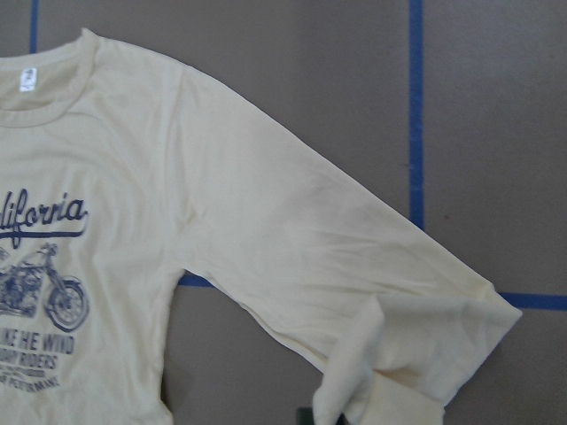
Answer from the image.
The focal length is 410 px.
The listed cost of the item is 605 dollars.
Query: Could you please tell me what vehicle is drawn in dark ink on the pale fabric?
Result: A motorcycle
Query: How much distance separates the camera from the point at (381, 398)? Tell me briefly.
Result: Its depth is about 26.3 cm.
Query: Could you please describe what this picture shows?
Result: A cream long-sleeved shirt with a dark printed graphic lies on a grey surface marked with blue lines, with the end of its sleeve folded or bunched near the bottom of the view.
Query: How much distance separates the camera from the spot at (161, 235)? Tell me briefly.
Result: It's 37.4 cm away.
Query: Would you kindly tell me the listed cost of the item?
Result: 605 dollars
